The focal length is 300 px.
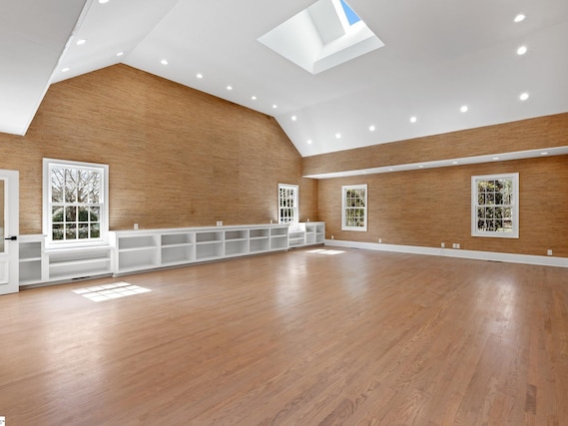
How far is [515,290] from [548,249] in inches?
126

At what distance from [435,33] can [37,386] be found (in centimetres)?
644

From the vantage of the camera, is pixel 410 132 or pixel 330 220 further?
pixel 330 220

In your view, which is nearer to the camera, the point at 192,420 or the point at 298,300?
the point at 192,420

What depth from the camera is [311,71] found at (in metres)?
6.33

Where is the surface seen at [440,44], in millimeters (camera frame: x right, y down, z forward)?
(2708, -2910, 5021)

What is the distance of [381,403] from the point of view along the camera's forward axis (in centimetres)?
191

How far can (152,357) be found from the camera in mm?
2626

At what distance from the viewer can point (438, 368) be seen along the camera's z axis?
2329 millimetres

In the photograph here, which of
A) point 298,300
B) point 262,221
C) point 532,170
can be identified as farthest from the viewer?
point 262,221

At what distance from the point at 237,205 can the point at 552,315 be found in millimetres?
6960

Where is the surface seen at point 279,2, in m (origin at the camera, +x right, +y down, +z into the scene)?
(-0.07, -2.98, 4.21)

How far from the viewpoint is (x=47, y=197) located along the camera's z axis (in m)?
5.47

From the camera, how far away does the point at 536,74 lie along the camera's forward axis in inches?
210

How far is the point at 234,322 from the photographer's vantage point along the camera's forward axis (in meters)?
3.42

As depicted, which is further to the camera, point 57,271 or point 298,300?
point 57,271

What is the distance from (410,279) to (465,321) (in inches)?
84.1

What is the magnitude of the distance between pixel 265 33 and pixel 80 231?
16.5ft

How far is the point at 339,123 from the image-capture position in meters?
8.61

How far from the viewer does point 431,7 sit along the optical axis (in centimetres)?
412

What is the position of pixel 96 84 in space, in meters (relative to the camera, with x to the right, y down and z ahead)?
(-3.68, -2.53, 5.99)

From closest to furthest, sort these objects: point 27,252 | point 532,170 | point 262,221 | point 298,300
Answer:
1. point 298,300
2. point 27,252
3. point 532,170
4. point 262,221

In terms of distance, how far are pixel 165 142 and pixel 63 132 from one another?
1905 mm
